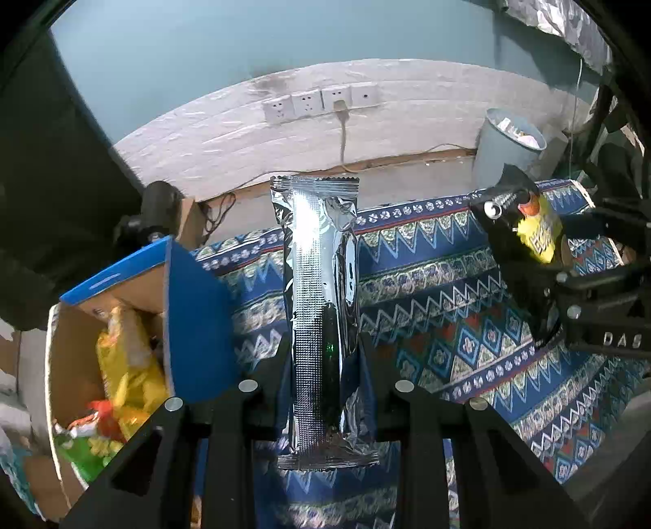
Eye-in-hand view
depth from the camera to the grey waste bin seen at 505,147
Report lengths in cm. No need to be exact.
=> roughly 53 cm
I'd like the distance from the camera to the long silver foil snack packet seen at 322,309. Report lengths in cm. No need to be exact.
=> roughly 10 cm
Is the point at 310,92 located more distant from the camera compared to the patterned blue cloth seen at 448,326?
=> yes
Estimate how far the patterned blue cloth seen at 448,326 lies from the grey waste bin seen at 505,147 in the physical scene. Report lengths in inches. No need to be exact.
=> roughly 27 in
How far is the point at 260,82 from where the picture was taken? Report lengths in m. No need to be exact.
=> roughly 0.51 m
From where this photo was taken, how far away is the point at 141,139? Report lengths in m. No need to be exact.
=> roughly 0.53 m
